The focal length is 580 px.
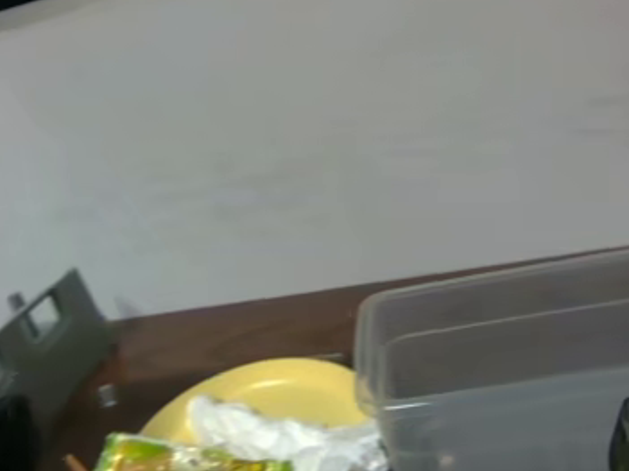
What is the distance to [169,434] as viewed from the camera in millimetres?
457

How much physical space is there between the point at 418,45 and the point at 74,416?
0.47 metres

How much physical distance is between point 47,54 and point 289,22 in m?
0.27

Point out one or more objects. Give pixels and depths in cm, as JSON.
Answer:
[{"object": "plate", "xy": [253, 385], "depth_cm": 49.2}]

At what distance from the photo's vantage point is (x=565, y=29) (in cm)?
53.3

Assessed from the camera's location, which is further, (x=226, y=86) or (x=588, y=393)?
(x=226, y=86)

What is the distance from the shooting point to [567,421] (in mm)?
274

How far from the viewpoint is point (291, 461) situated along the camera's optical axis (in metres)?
0.38

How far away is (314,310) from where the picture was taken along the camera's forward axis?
619 mm

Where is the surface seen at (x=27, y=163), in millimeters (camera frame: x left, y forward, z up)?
(330, 668, 82)

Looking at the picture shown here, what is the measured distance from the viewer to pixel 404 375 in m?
0.39

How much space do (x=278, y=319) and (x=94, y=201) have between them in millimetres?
256

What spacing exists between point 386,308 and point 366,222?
0.25m

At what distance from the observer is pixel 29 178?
2.208 feet

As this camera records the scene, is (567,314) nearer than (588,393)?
No

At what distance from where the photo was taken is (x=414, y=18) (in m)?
0.55

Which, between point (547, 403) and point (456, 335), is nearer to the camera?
point (547, 403)

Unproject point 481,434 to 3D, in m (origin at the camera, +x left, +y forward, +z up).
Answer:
(-0.081, 0.281, -0.097)
